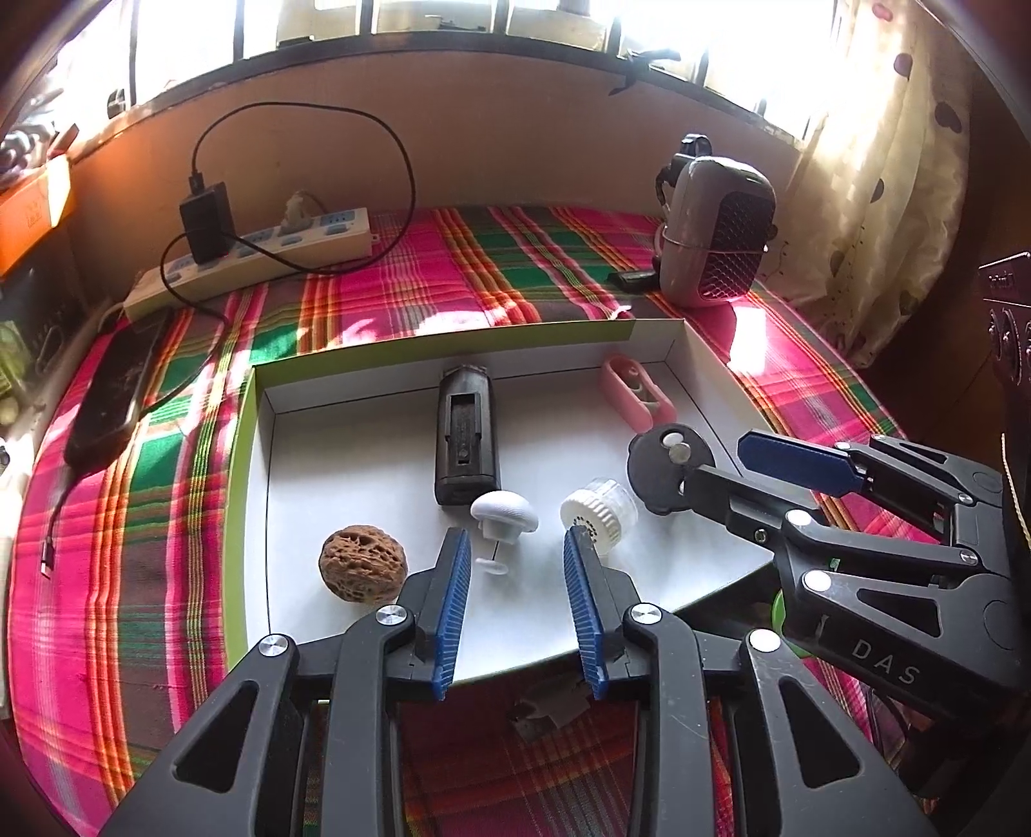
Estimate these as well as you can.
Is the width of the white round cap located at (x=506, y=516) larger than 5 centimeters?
No.
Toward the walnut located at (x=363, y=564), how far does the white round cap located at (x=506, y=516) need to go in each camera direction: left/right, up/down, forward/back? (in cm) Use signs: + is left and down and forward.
[4.6, 1.3, -2.4]
